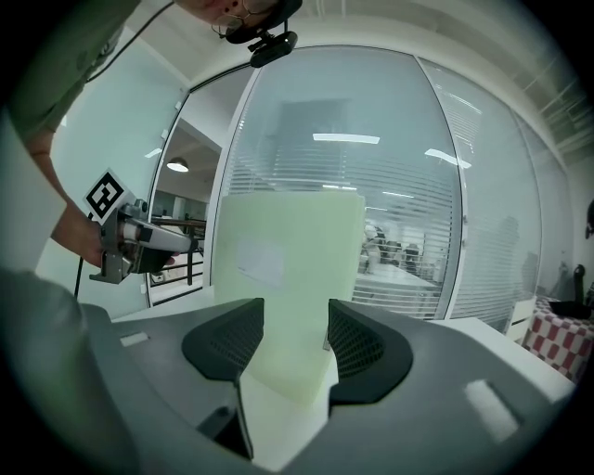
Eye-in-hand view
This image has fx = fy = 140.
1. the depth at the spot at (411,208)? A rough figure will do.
I'd estimate 43 centimeters.
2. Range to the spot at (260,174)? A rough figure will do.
The camera is 58 centimeters from the spot at (260,174).
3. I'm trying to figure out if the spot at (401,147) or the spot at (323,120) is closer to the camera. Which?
Looks like the spot at (401,147).
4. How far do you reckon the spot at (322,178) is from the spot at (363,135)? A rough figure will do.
It comes to 26 centimeters.
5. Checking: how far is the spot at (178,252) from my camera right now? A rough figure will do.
It's about 17 centimeters away.
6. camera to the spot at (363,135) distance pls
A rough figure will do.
It's 47 centimeters away.
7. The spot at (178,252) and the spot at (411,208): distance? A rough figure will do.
Close to 66 centimeters.
